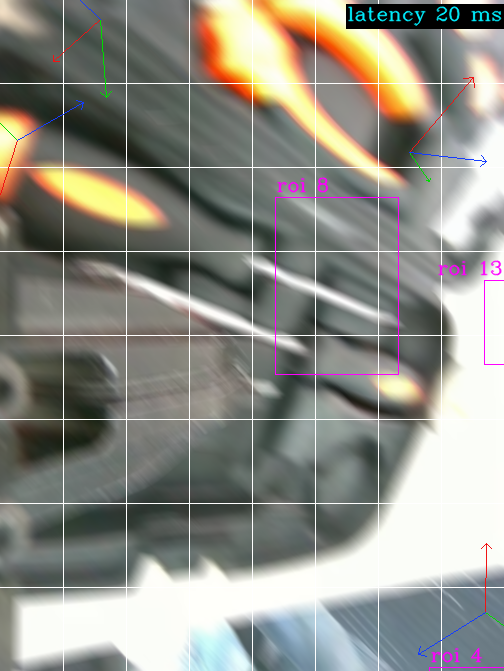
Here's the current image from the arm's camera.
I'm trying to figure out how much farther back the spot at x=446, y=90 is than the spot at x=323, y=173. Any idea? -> 0.025 m behind.
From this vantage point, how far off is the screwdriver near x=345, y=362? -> Looks like 0.179 m.
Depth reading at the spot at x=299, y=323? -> I'd say 0.163 m.
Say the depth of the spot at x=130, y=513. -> About 0.151 m.
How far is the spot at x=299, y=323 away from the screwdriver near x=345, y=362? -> 0.032 m or so.
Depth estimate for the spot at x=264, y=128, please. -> I'd say 0.123 m.
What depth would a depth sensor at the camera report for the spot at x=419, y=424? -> Looks like 0.225 m.
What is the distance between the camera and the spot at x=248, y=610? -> Close to 0.231 m.
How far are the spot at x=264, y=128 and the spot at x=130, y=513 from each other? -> Straight line: 0.138 m.
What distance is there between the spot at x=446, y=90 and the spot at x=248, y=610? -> They're about 0.274 m apart.
